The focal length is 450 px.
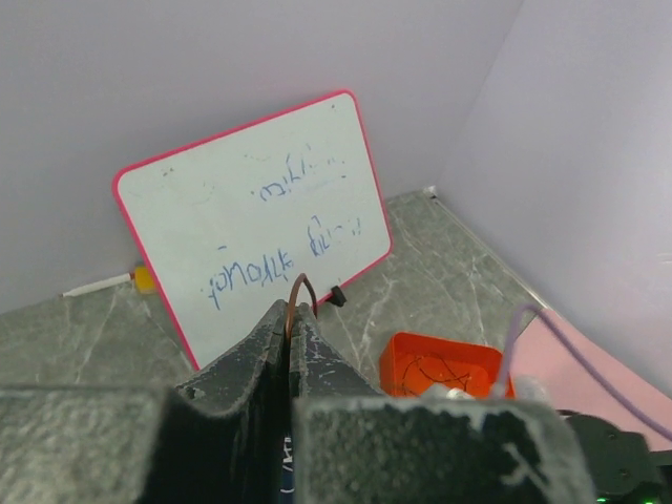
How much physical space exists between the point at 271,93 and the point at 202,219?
21.4cm

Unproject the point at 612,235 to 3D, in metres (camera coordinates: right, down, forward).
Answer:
(0.478, -0.028, 0.806)

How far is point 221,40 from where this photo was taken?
55.5cm

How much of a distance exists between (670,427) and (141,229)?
0.872m

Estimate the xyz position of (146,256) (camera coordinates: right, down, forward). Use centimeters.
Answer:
(-23.2, 0.6, 54.1)

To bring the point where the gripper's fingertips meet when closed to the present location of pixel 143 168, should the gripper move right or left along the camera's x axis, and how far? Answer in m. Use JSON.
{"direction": "left", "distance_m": 0.216}

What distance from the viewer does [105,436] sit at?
0.101ft

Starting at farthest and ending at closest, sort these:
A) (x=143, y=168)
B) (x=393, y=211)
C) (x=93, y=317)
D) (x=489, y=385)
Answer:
(x=393, y=211)
(x=489, y=385)
(x=93, y=317)
(x=143, y=168)

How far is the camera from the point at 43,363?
0.590 meters

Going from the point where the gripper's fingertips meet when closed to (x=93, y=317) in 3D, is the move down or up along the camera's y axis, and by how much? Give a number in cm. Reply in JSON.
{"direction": "down", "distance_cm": 7.9}

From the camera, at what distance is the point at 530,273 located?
37.74 inches

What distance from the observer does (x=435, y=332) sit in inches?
30.89

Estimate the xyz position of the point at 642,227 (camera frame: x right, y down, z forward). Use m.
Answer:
(0.501, -0.041, 0.766)

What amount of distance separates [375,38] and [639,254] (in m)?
0.563

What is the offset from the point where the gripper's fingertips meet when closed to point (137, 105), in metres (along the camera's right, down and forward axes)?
(-0.231, -0.199, 0.397)

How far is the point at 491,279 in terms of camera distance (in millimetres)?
908

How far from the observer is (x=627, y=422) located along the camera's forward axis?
0.746m

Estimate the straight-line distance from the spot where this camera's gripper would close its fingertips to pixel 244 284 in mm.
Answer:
501

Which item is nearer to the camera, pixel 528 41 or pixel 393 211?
pixel 528 41

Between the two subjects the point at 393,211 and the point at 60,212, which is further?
the point at 393,211

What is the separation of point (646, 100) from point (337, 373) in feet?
2.697

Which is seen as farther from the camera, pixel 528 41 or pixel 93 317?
pixel 528 41

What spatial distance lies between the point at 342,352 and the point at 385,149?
0.409 m

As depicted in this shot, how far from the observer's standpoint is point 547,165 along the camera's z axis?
2.833 feet

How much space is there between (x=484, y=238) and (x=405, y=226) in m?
0.199

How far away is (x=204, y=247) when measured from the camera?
0.590 meters

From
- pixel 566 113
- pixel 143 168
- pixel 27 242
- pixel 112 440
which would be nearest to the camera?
pixel 112 440
